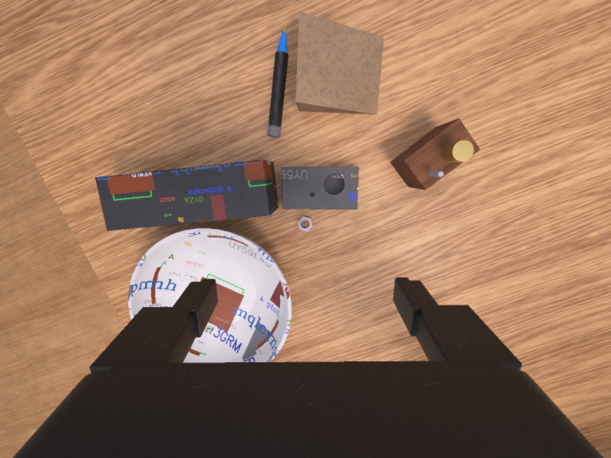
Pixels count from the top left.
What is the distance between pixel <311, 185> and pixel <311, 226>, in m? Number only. 0.048
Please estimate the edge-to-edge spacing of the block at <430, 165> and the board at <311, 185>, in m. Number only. 0.037
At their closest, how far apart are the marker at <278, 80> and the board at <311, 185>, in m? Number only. 0.032
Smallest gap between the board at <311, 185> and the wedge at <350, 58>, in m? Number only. 0.057
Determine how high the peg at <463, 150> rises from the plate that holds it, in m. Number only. 0.024
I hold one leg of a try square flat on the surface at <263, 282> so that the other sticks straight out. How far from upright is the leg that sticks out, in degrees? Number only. 29
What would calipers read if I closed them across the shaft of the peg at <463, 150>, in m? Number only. 0.018
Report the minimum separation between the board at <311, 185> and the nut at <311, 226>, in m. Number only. 0.009
